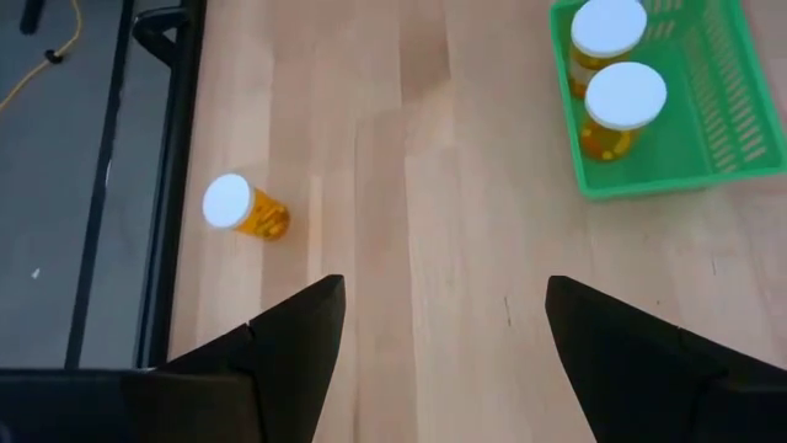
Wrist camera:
The longest side of the bottle at (x=239, y=208) is approximately 2.9 inches.
The bottle at (x=239, y=208) lies at roughly 12.4 inches from the camera.
The distance separating the green basket at (x=711, y=143) and the bottle at (x=239, y=208) is roughly 14.1 inches.
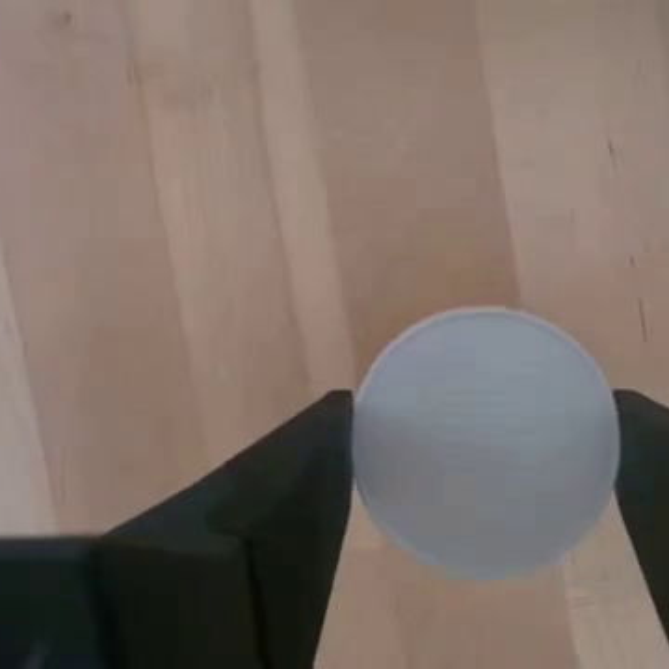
The white cap at (x=484, y=406) lies at roughly 3.8 inches from the camera.
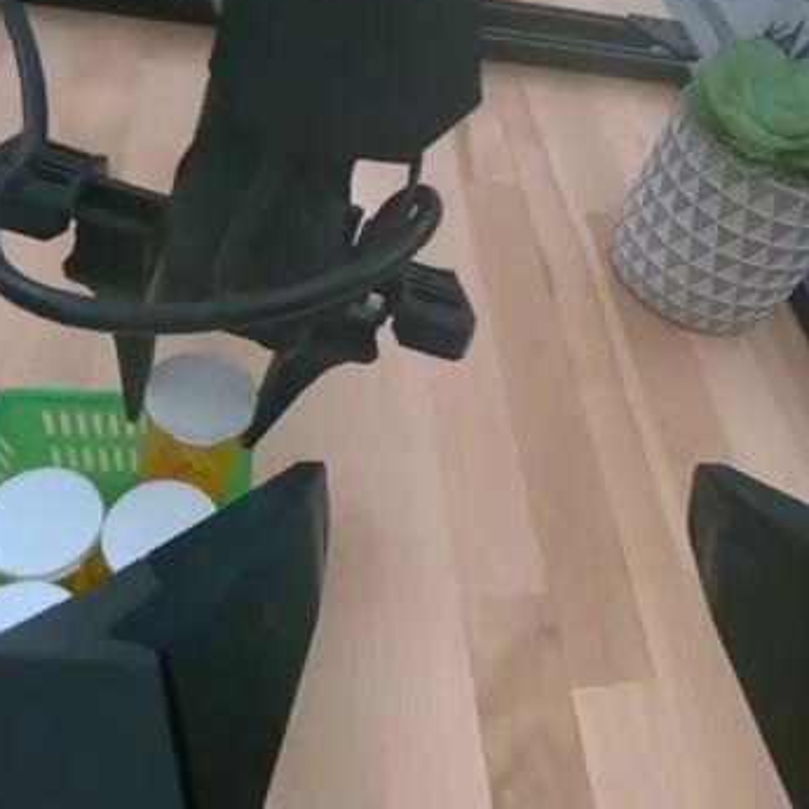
The white cap at (x=162, y=507) lies at roughly 12.0 inches from the camera.
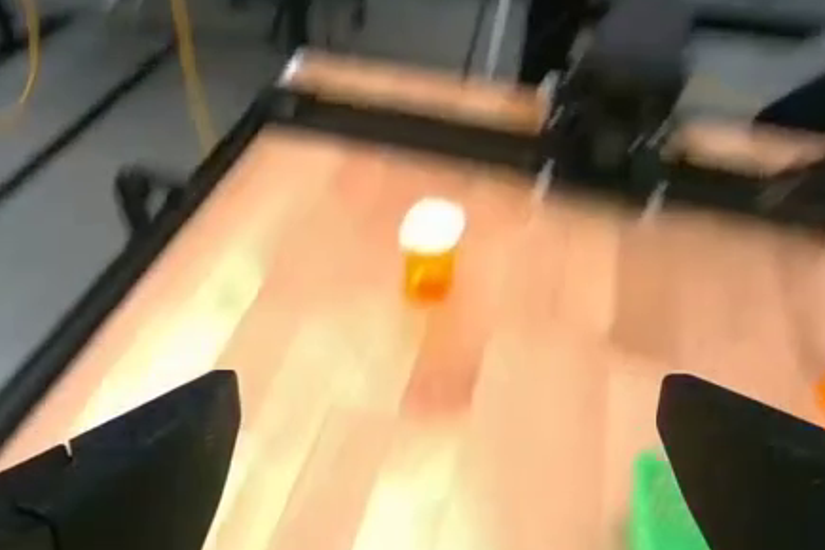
The white cap at (x=433, y=222) lies at roughly 18.8 inches from the camera.
